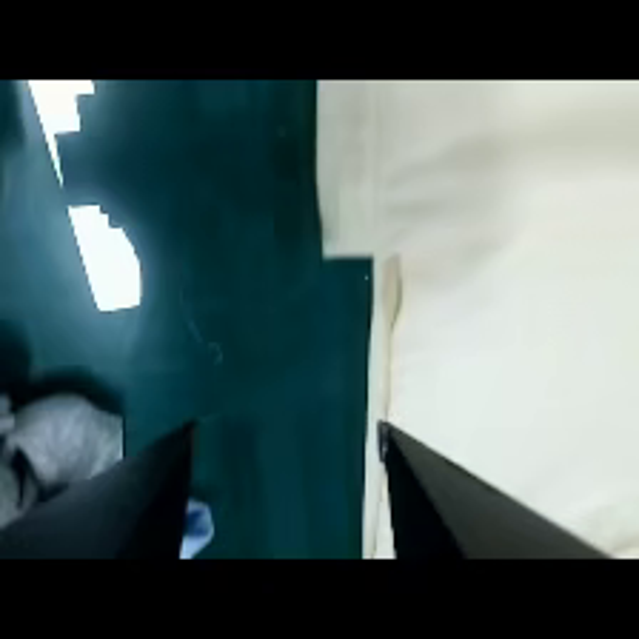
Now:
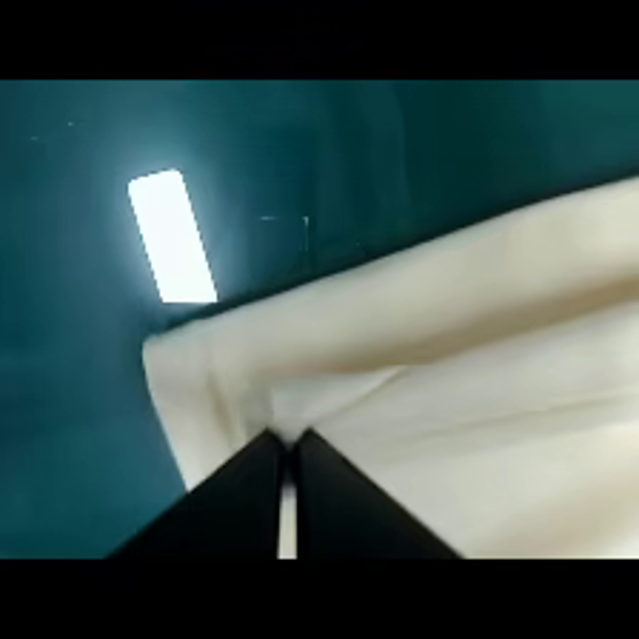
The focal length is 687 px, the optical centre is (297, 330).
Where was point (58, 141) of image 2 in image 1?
out of view
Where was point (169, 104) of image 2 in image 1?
out of view
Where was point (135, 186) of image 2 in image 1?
out of view
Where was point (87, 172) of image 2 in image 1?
out of view
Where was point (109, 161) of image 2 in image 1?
out of view
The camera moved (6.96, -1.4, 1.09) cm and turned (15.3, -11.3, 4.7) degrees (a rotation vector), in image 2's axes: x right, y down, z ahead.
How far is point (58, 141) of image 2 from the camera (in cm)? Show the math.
Same point in image 1: out of view, so can't triangulate
Depth by eye ≈ 20.3 cm
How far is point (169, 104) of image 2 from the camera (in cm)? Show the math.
Same point in image 1: out of view, so can't triangulate
Depth by eye ≈ 20.0 cm
